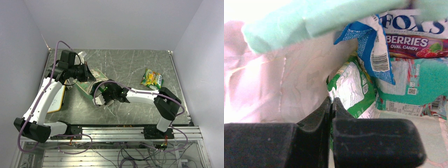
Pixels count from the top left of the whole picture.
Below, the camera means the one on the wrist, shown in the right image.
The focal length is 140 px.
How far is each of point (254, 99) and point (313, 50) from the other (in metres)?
0.096

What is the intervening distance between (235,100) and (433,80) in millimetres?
250

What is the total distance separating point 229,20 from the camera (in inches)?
5.25

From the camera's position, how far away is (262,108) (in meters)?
0.168

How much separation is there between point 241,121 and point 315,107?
0.304 ft

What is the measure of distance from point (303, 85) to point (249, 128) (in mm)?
160

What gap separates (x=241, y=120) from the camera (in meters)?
0.157

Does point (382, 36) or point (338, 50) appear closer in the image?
point (382, 36)

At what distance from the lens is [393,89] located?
8.53 inches

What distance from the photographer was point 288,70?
17.6 centimetres

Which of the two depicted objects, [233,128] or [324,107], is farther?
[324,107]

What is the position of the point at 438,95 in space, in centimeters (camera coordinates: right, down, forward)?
(14.8, 1.9, 20.1)

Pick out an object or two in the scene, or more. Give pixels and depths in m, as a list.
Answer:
- magenta-and-teal packet (413,44): 0.182 m
- green-and-white packet (351,91): 0.176 m
- cream wall (276,87): 0.172 m

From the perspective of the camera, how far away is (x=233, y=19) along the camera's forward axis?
13.5 centimetres

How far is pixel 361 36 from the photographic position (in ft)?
0.541

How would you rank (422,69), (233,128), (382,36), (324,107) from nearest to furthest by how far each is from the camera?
1. (233,128)
2. (324,107)
3. (382,36)
4. (422,69)

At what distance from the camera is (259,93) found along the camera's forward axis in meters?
0.162

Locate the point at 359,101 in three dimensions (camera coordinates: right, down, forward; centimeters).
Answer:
(2.7, 2.5, 18.7)
